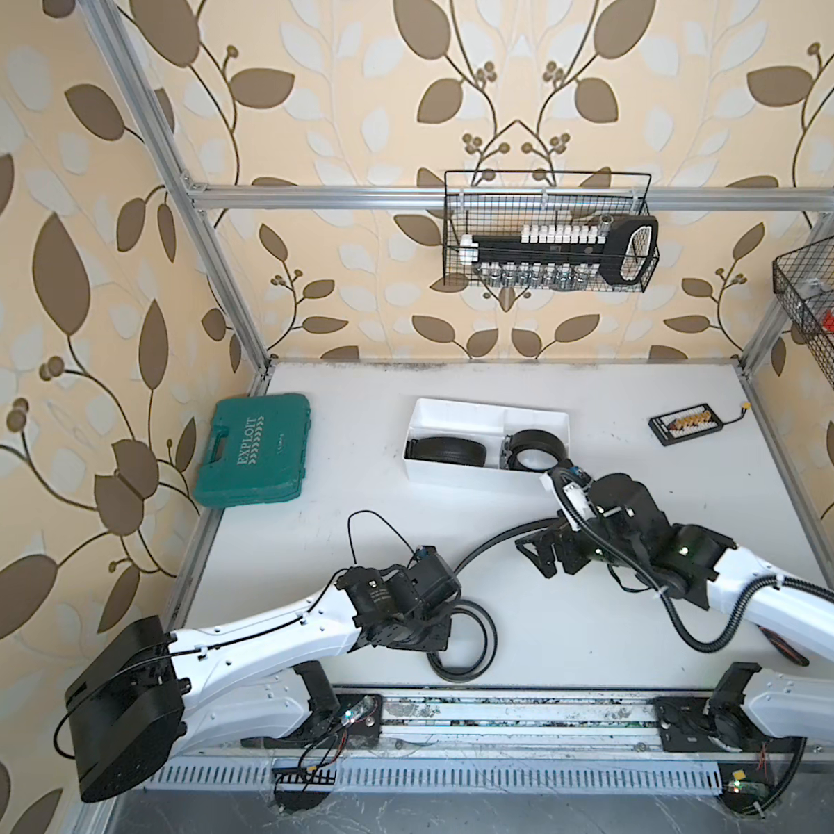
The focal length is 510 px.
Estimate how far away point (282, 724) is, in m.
0.610
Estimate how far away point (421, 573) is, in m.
0.645
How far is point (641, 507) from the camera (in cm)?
61.1
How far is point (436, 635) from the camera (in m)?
0.721
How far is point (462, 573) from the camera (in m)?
0.891
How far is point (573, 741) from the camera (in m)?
0.744
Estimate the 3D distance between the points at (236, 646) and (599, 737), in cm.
54.7
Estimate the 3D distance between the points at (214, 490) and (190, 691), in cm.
58.4
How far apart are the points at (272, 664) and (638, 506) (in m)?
0.419
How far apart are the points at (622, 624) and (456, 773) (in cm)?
33.8
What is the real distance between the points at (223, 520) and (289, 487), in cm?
14.4
